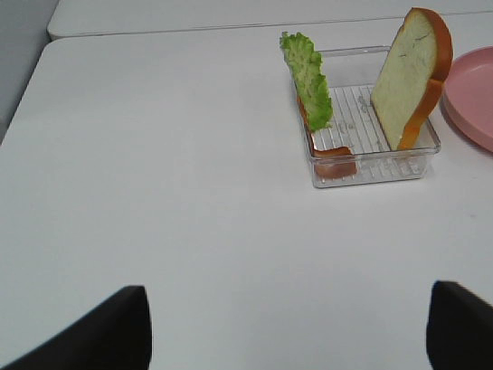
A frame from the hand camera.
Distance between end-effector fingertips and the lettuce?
433 mm
